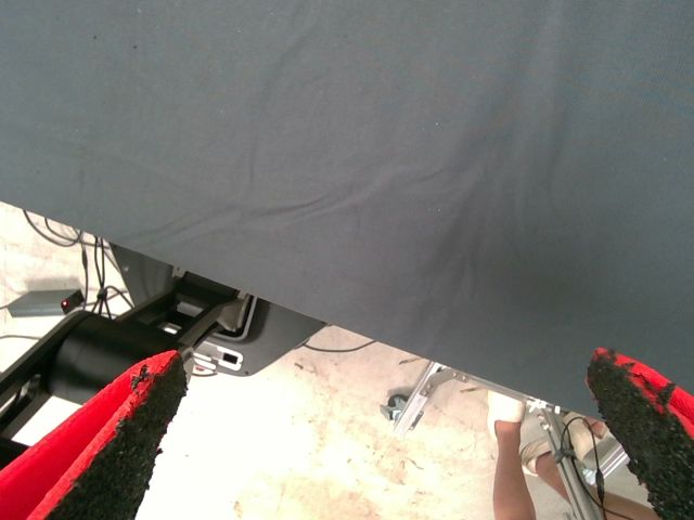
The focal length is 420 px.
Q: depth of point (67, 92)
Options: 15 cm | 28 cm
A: 28 cm
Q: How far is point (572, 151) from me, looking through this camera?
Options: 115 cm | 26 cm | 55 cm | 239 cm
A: 26 cm
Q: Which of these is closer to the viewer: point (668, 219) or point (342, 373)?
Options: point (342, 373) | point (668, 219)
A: point (668, 219)
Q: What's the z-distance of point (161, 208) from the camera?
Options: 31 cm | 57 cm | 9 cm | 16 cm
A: 31 cm
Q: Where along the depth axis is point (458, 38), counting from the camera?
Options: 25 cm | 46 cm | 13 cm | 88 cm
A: 25 cm
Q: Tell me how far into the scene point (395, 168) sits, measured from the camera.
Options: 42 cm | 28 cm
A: 28 cm
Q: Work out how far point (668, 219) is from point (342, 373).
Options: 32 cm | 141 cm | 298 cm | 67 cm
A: 141 cm
